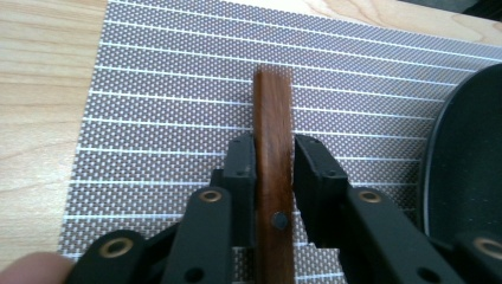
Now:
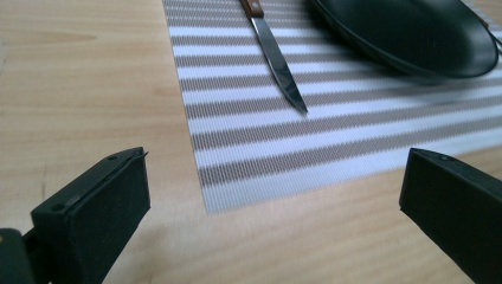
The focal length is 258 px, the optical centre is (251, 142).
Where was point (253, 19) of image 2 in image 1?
out of view
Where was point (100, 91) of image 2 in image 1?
out of view
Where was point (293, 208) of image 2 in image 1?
out of view
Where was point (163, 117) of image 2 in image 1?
out of view
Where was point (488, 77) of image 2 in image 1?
out of view
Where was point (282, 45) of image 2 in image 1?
out of view
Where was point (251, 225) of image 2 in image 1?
out of view
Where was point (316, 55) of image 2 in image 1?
out of view
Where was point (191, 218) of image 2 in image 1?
out of view
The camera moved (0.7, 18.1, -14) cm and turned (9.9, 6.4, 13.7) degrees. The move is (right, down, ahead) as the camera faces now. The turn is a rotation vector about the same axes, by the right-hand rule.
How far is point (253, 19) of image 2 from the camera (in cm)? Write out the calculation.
Same point in image 1: out of view, so can't triangulate
Depth ≈ 22.9 cm
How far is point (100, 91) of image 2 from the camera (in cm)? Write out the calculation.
Same point in image 1: out of view, so can't triangulate
Depth ≈ 15.8 cm
